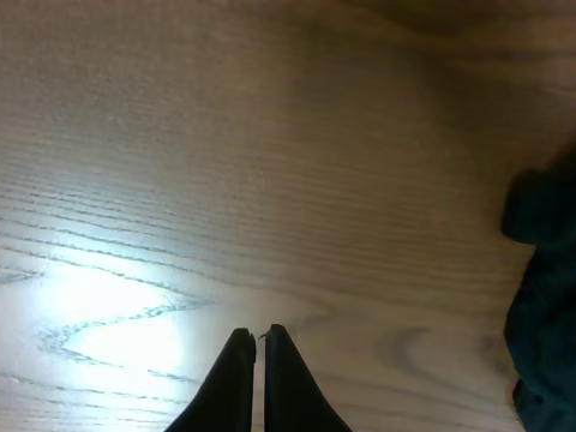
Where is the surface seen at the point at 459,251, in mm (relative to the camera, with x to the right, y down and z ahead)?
(122, 25, 287)

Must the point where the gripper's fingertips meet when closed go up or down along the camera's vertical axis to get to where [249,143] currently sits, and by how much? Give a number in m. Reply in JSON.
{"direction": "up", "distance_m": 0.079}

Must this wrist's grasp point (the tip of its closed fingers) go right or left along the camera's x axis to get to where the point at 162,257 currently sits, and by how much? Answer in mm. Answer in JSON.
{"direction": "left", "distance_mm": 72}

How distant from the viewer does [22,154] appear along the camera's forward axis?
0.211 meters

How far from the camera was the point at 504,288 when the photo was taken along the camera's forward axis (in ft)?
0.993

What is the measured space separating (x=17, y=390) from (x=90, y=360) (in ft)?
0.169

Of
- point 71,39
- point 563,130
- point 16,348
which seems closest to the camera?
point 71,39

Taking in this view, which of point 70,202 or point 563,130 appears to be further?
point 563,130

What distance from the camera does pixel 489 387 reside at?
12.70 inches

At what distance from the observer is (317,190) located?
9.98 inches

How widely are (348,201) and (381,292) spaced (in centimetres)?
7.2

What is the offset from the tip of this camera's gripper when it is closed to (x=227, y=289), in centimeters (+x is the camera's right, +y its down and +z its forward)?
(-3.3, 1.5, 16.2)

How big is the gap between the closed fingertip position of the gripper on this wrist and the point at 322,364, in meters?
0.207

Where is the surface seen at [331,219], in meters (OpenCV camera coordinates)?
(0.028, 0.002, 0.260)

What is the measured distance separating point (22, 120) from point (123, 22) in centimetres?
7.9

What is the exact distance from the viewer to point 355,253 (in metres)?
0.270

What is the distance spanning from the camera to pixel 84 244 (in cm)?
23.0

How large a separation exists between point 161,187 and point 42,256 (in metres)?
0.084

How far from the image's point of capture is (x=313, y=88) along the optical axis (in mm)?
238

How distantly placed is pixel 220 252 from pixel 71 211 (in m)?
0.093

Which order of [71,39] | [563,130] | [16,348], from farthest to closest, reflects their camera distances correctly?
[563,130], [16,348], [71,39]

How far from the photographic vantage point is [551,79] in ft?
0.886

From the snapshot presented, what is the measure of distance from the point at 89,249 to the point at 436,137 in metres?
0.233

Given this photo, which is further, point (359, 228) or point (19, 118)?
point (359, 228)

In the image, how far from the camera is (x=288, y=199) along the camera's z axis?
251mm

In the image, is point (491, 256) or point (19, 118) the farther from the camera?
point (491, 256)

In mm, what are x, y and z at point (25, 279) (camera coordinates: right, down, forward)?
(-161, 39, 227)
